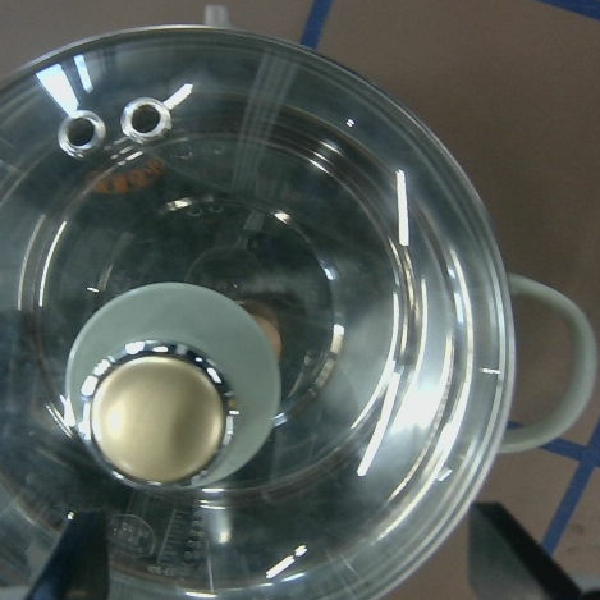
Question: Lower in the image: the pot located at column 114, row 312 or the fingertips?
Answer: the fingertips

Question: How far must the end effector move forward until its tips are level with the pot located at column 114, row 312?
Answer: ~0.6 in

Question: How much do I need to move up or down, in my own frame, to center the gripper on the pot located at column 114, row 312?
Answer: 2.1 in up

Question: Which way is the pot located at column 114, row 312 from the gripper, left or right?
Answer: left

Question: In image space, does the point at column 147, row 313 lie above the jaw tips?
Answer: yes

